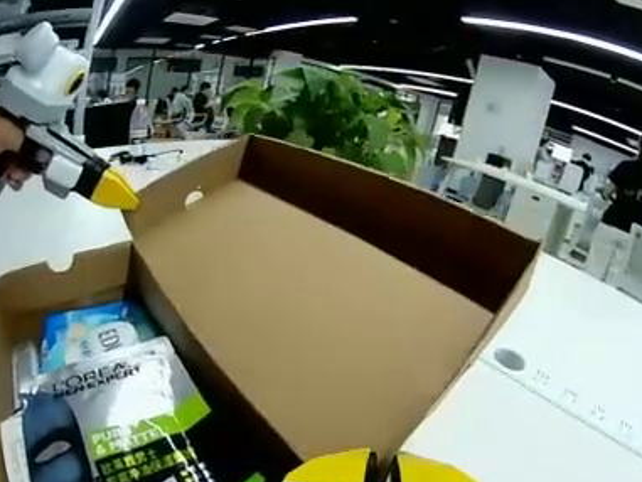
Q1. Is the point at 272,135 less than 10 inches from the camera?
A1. No.

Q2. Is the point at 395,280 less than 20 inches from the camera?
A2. Yes.

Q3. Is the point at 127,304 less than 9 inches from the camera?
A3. No.

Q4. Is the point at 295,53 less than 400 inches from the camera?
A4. Yes.

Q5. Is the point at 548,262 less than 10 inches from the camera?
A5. No.

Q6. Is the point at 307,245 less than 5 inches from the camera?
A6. No.

